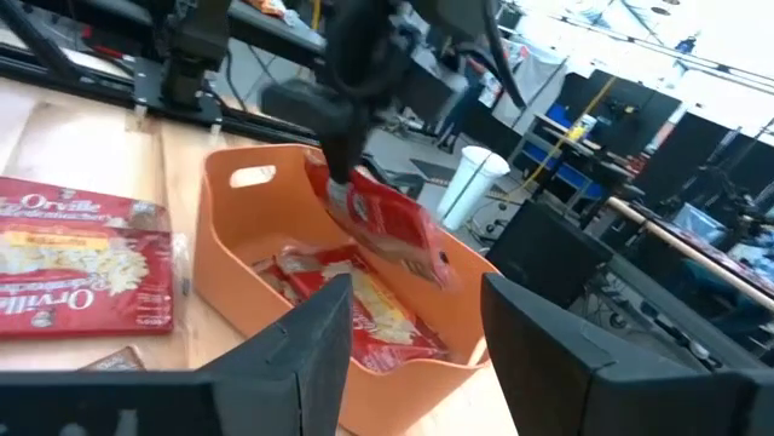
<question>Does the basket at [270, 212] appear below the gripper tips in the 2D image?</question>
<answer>no</answer>
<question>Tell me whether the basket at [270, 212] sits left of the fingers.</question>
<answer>yes</answer>
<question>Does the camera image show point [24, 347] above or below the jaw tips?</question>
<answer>below</answer>
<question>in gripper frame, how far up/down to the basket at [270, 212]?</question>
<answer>3.5 inches down</answer>
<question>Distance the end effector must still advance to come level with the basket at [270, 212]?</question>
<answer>~12.4 inches</answer>
